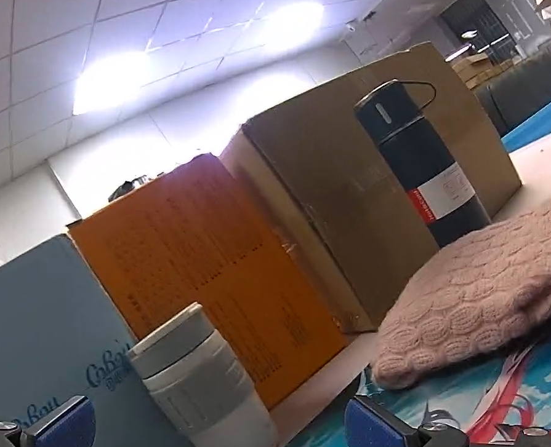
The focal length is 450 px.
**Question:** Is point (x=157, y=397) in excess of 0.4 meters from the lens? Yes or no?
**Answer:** no

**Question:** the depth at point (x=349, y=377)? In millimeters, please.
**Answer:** 422 millimeters

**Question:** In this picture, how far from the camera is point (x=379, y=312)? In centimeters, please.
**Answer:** 49.7 centimeters

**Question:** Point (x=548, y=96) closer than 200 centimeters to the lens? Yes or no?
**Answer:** yes

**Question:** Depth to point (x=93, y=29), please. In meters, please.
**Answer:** 2.692 meters

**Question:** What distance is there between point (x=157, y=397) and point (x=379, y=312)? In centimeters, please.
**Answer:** 26.4 centimeters

